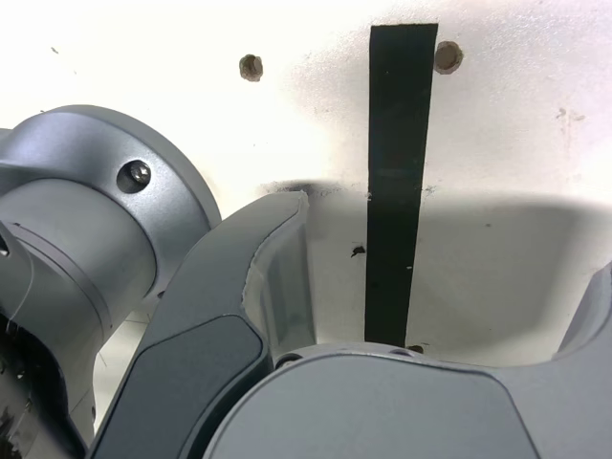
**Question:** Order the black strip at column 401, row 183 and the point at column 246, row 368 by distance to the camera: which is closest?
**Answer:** point at column 246, row 368

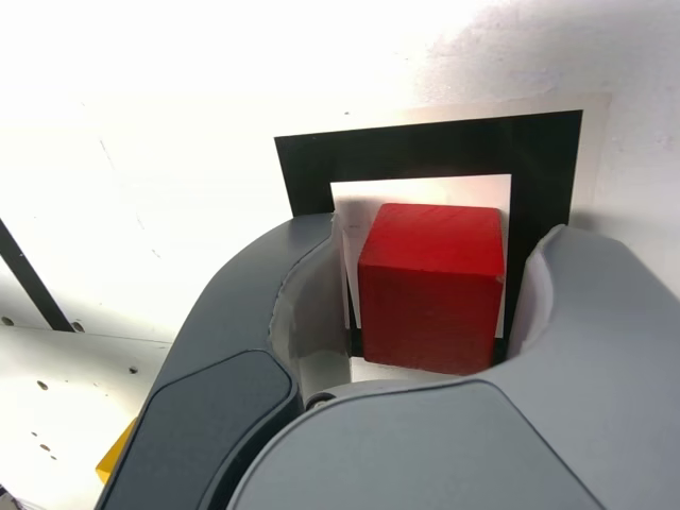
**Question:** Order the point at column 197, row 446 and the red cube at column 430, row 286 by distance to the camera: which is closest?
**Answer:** point at column 197, row 446

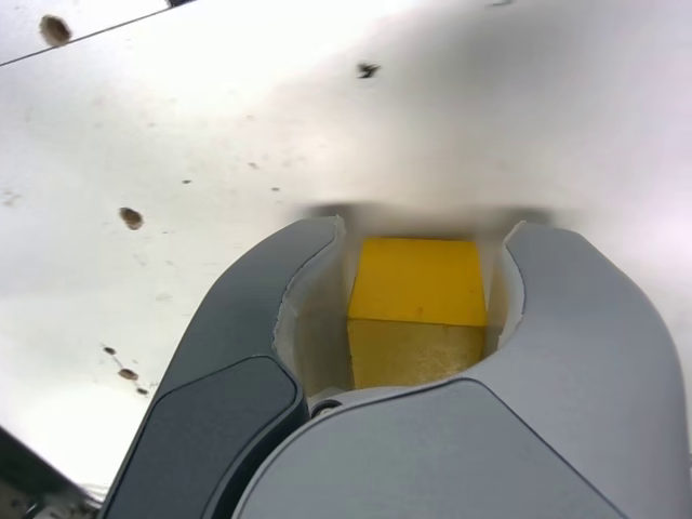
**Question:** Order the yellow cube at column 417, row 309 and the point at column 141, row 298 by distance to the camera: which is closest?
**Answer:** yellow cube at column 417, row 309

